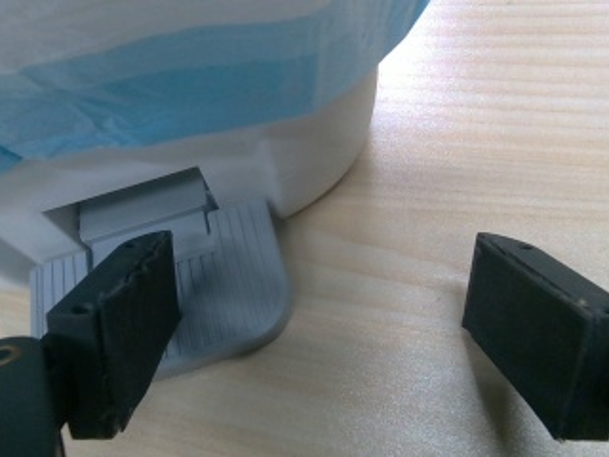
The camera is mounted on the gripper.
Less than 20 cm between the lens and the grey ribbed plastic pedal at <216, 286>? Yes or no?
=> Yes.
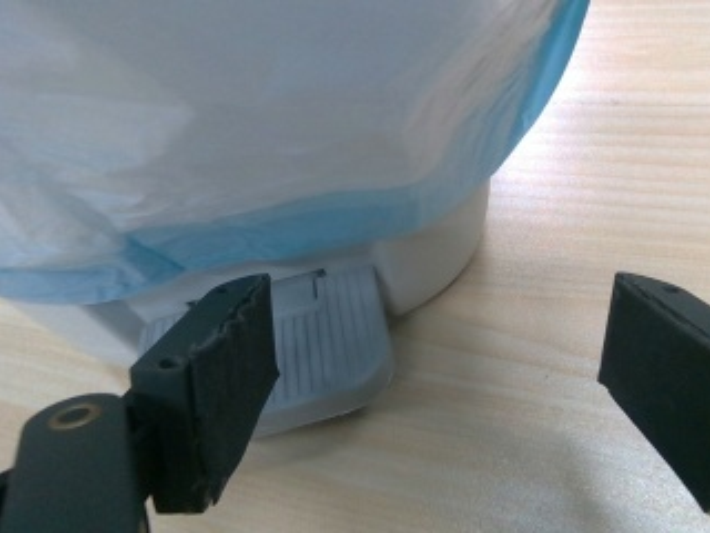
Less than 30 cm between the lens and the ribbed grey foot pedal at <329, 338>? Yes or no?
=> Yes.
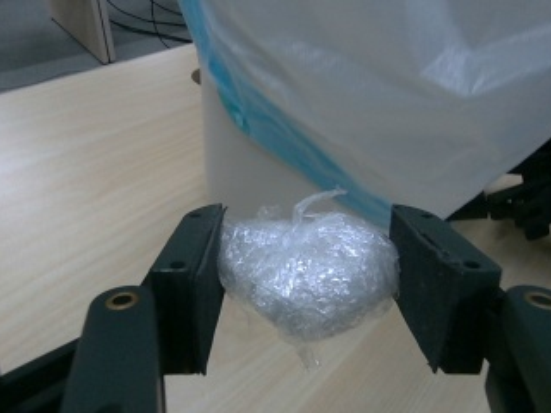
Less than 10 cm between the lens and the surface at <524, 30>? Yes or no?
=> No.
